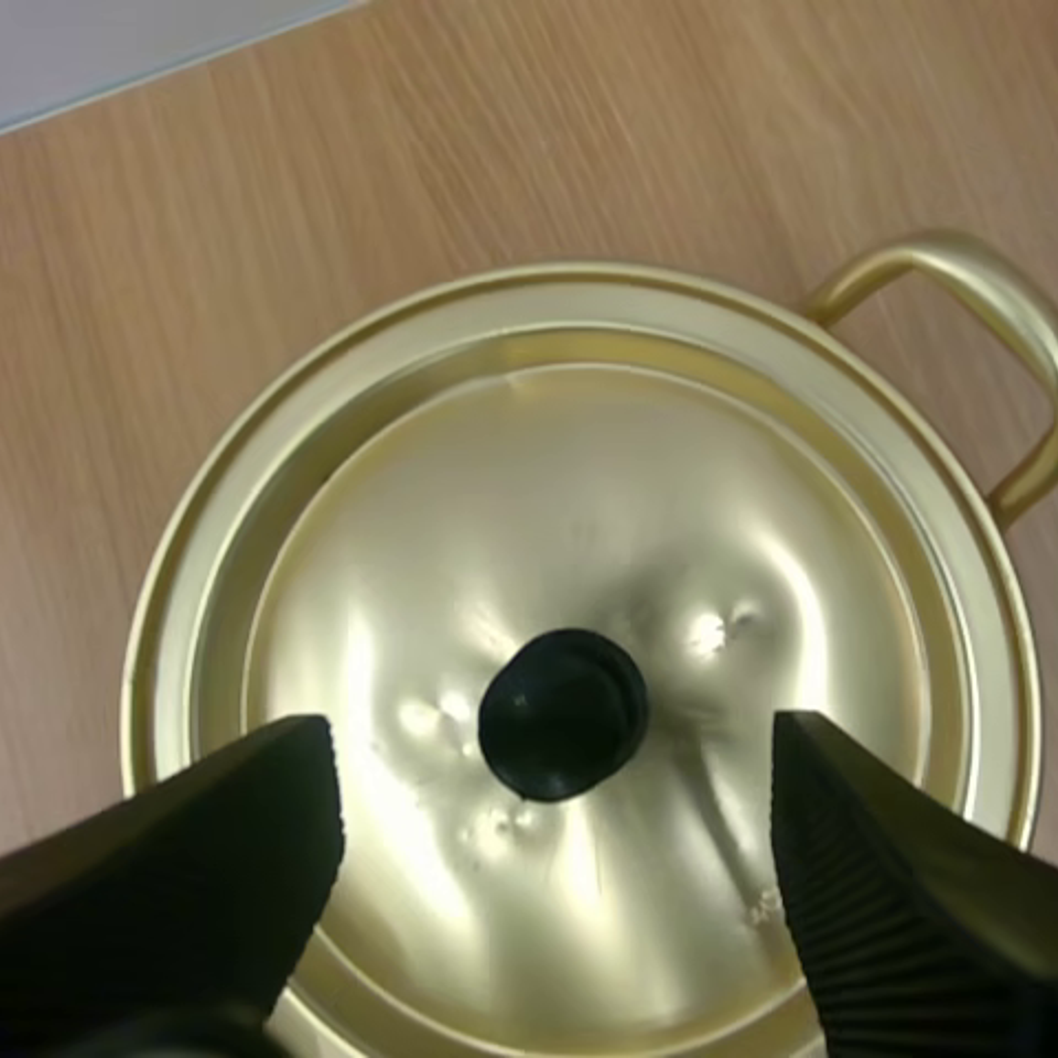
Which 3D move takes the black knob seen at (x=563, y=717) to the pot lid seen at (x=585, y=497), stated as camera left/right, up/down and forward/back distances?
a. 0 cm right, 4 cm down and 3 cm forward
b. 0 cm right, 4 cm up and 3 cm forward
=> b
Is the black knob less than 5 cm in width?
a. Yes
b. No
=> a
